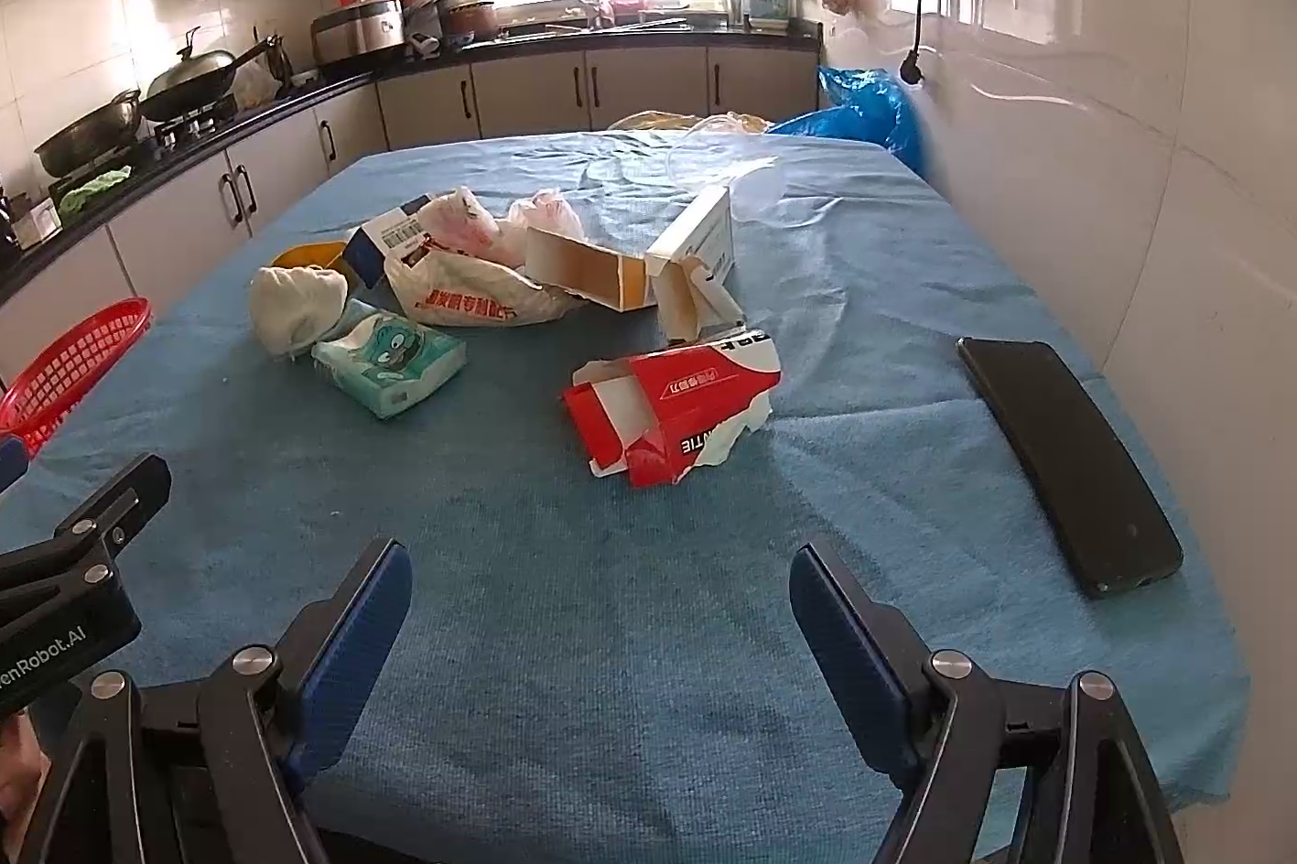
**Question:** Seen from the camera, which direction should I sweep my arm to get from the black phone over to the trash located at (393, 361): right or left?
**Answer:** Left

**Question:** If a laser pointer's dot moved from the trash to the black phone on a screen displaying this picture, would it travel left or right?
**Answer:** Right

